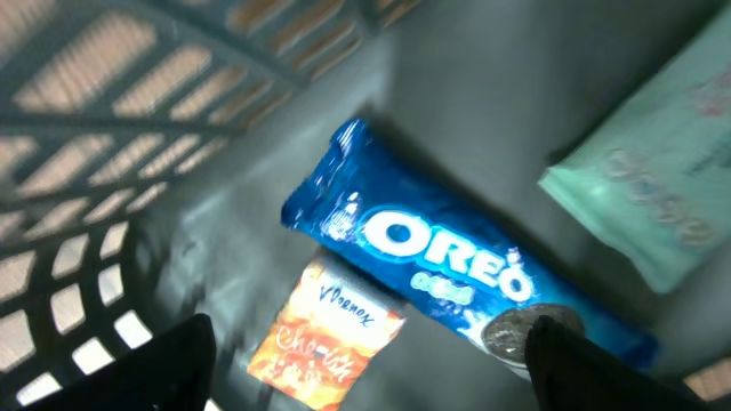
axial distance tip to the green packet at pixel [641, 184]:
80 mm.
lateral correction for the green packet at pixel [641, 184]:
Right.
